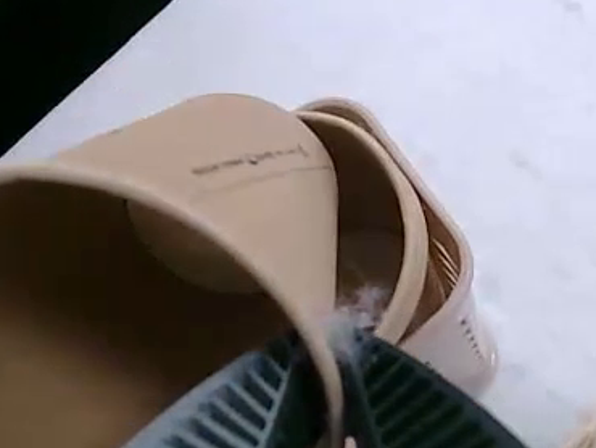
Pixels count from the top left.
Q1. How far off is point x=334, y=5 from whoever took this picture?
1. 0.227 m 2. 0.414 m
A1. 2. 0.414 m

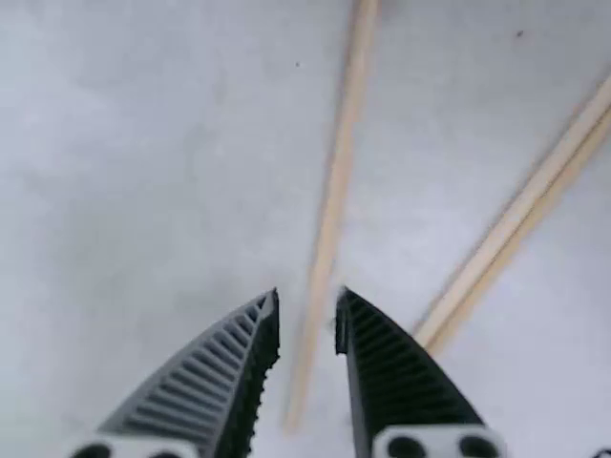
Q2. How far off is the chopstick seen at x=339, y=162 from whoever took this picture?
1. 0.150 m 2. 0.220 m
A2. 1. 0.150 m

